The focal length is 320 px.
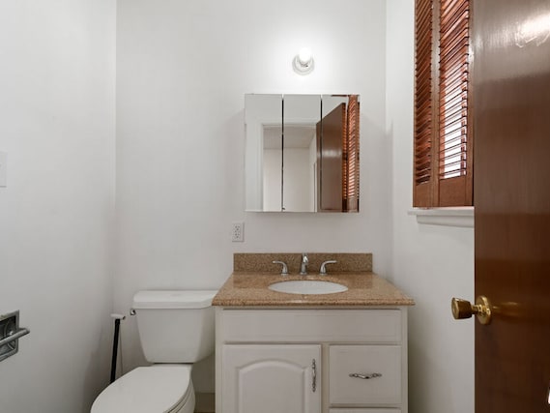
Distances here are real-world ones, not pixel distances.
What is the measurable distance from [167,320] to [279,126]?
1.21 metres

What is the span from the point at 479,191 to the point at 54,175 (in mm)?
1582

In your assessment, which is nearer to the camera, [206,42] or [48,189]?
[48,189]

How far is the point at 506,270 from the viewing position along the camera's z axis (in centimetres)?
56

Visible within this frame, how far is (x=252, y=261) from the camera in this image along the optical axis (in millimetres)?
1905

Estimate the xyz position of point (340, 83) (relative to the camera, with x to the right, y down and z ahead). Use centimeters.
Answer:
(39, -73, 190)

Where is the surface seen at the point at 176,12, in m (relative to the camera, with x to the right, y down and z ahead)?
(-0.58, -1.15, 1.92)

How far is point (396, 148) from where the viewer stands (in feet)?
5.71

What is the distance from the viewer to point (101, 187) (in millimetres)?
1794

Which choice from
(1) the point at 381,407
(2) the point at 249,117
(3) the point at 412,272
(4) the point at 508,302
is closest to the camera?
(4) the point at 508,302

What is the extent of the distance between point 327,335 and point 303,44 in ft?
5.25

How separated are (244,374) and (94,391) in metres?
0.97

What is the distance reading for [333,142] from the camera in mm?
1835

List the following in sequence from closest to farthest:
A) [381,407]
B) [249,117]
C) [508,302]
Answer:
[508,302] < [381,407] < [249,117]

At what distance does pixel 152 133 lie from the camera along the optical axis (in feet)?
6.31

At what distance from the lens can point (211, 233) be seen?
1.92 metres

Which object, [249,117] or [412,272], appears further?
[249,117]

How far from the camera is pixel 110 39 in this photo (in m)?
1.87

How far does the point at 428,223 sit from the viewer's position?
4.42ft

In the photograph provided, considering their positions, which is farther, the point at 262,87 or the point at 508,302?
the point at 262,87

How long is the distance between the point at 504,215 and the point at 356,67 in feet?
5.17

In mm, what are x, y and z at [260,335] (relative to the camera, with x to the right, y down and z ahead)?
(-59, 533, 1333)

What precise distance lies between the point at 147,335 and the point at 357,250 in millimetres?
1242
